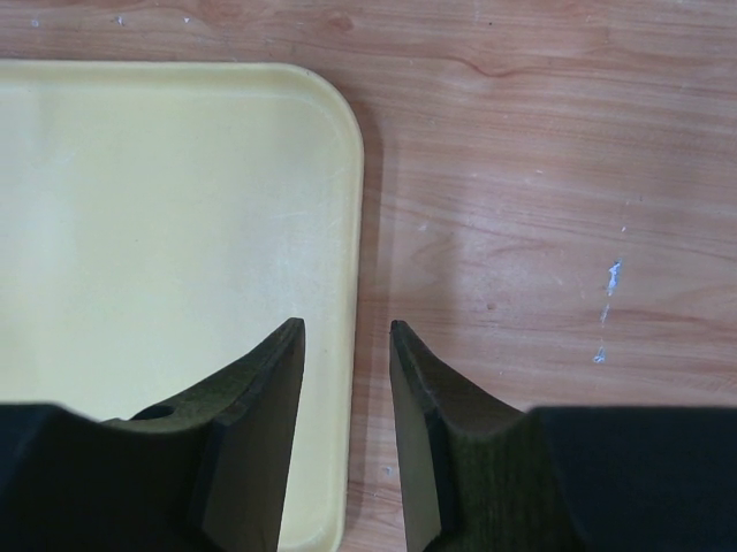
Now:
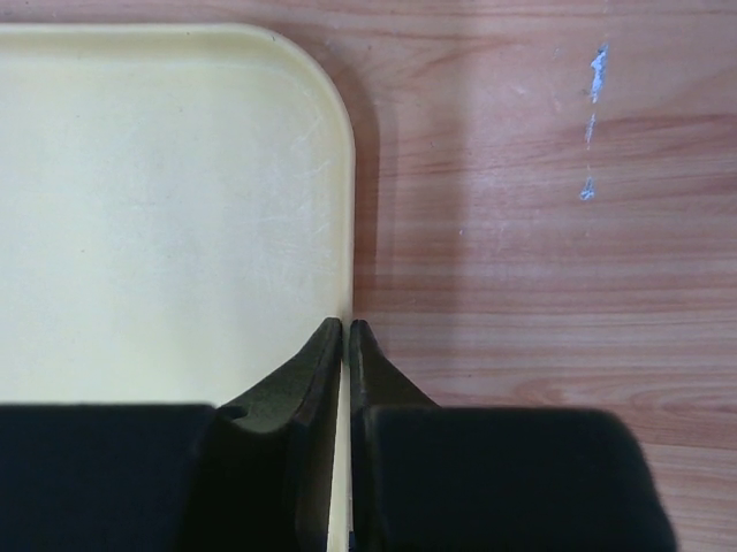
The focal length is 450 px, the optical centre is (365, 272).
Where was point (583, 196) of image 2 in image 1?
[596, 359]
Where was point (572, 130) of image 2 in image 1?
[592, 312]
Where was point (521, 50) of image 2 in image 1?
[560, 252]
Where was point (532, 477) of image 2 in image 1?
on the gripper
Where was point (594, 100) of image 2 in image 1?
[609, 294]
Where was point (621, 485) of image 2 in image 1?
on the gripper
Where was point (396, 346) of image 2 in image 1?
hidden
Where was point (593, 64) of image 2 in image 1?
[610, 270]
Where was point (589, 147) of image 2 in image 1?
[603, 326]
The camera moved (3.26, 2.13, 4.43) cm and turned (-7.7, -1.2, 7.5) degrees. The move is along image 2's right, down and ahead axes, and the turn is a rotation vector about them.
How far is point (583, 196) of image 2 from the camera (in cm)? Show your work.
Same point in image 1: (596, 359)
Lens distortion: small
With the camera's turn undone = (596, 359) rotated by (7.7, 1.2, -7.5) degrees = (611, 267)
Parallax in y = 267 − 196 = 71 px
Pixels from centre = 267 − 272 = -5 px
Depth = (focal length × move down − pixels from centre × move ahead) ÷ parallax = (450 × 2.13 − (-5) × 4.43) ÷ 71 = (958.5 − (-22.15)) ÷ 71 = 980.65 ÷ 71 = 13.8 cm
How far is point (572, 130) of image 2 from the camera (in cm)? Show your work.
Same point in image 1: (592, 312)
Lens distortion: small
With the camera's turn undone = (592, 312) rotated by (7.7, 1.2, -7.5) degrees = (604, 221)
Parallax in y = 221 − 130 = 91 px
Pixels from centre = 221 − 272 = -51 px
Depth = (focal length × move down − pixels from centre × move ahead) ÷ parallax = (450 × 2.13 − (-51) × 4.43) ÷ 91 = (958.5 − (-225.93)) ÷ 91 = 1184.43 ÷ 91 = 13.0 cm
